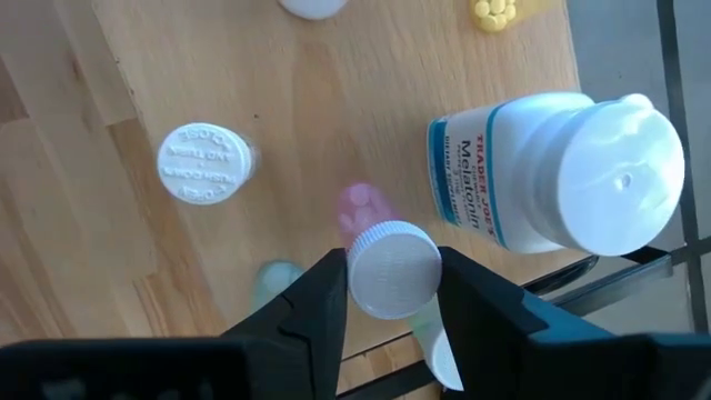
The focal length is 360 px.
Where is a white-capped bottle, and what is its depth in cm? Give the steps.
Pixel: (202, 166)
Endpoints: (186, 201), (224, 126)
Apparent size = sqrt((224 - 186)^2 + (201 - 126)^2) = 84 px
Real size ≈ 1.8 cm
Depth = focal length * real size / apparent size = 360 * 1.8 / 84 = 7.7 cm
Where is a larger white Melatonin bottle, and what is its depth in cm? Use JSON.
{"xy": [556, 179], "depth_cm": 8.5}
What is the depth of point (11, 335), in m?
0.27
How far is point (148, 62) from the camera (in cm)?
13.5
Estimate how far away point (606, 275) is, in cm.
17.6
